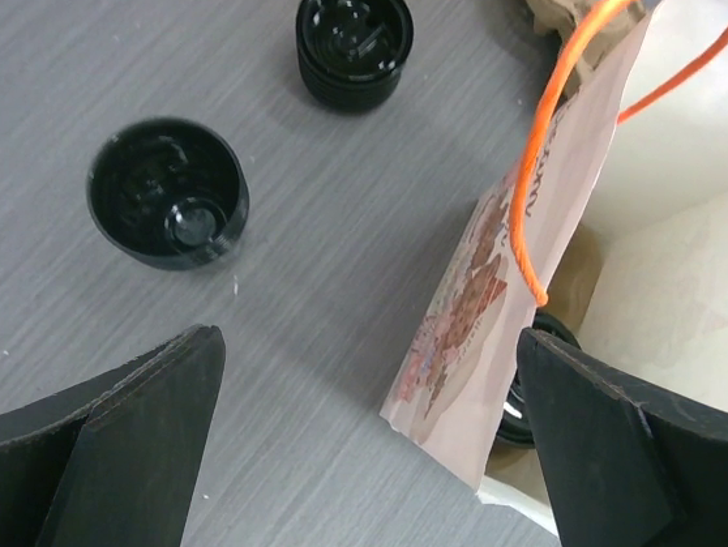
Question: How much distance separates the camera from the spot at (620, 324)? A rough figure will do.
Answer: Roughly 34 centimetres.

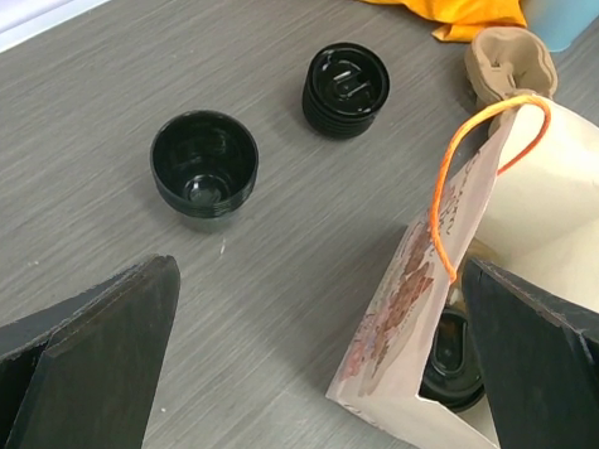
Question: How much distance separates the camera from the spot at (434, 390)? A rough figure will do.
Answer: Roughly 38 centimetres.

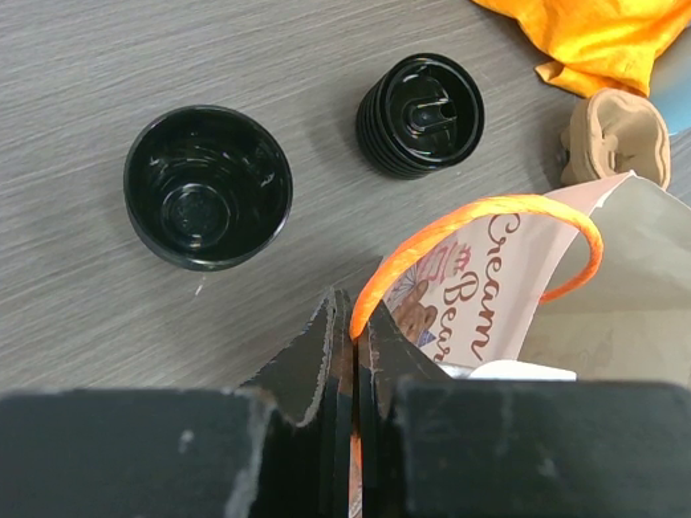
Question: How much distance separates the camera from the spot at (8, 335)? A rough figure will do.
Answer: Roughly 35 centimetres.

